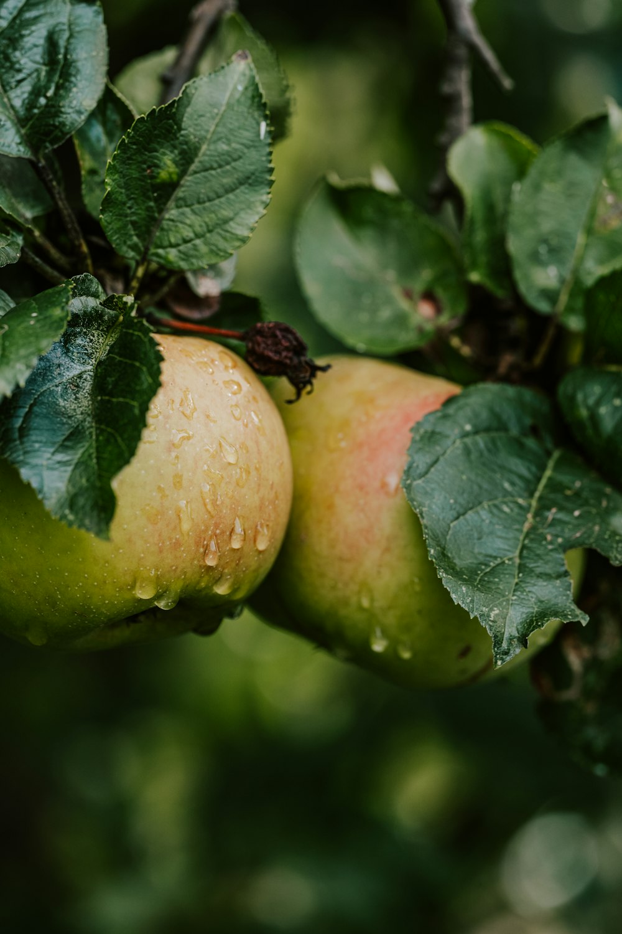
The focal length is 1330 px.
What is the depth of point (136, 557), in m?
0.245
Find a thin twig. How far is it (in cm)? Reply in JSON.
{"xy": [65, 214], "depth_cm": 26.3}
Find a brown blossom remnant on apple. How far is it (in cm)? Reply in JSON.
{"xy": [282, 355], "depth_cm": 27.9}
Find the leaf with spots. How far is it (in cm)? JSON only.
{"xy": [191, 173], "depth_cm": 26.3}
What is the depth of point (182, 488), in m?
0.247
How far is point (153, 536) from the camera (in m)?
0.245
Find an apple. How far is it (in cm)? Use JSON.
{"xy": [368, 533], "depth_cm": 29.1}
